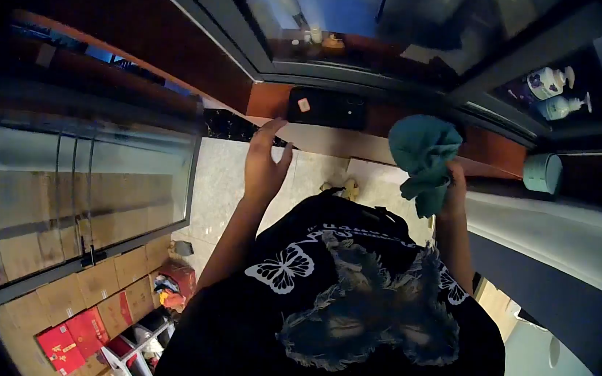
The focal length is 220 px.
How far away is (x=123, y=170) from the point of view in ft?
4.606

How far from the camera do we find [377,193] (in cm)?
139.6

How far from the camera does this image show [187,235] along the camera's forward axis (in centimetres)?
159.4

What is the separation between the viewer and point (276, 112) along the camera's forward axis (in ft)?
1.501

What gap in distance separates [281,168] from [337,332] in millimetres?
287

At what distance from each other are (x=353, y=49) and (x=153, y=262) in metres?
1.791

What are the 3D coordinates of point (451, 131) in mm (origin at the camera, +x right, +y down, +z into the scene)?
(229, -86, 279)

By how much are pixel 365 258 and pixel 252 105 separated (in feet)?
1.315

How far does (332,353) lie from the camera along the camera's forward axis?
0.458 ft

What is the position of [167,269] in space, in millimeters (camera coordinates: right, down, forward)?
(-1058, 646, 1452)

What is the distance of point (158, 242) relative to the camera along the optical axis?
142.6 cm

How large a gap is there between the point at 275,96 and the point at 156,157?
1.505m

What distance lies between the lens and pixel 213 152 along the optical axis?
1.559 m

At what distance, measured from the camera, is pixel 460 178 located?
0.284 m

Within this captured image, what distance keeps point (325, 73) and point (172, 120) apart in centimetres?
144.1

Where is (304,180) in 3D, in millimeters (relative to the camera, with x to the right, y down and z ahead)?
(26, -51, 1451)

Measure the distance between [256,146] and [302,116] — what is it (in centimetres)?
13.2

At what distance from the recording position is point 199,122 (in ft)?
4.848
